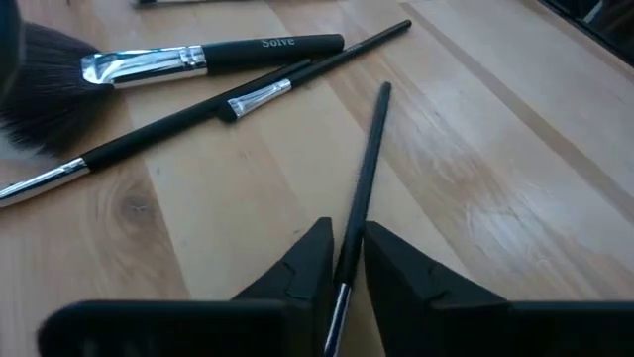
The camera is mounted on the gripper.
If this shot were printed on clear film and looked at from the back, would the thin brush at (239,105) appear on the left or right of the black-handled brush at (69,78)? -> Left.
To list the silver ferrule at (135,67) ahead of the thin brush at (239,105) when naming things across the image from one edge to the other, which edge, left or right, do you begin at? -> Left.
